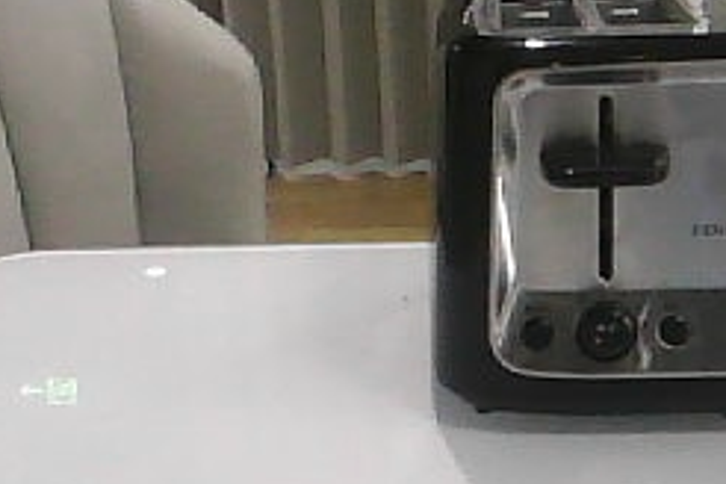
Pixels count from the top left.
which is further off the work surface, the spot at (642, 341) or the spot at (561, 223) spot at (561, 223)
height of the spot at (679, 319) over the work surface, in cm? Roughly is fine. 5
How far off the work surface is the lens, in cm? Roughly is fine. 27
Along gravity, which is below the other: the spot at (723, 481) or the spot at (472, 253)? spot at (723, 481)
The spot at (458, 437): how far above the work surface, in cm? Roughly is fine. 0
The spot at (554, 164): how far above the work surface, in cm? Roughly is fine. 12
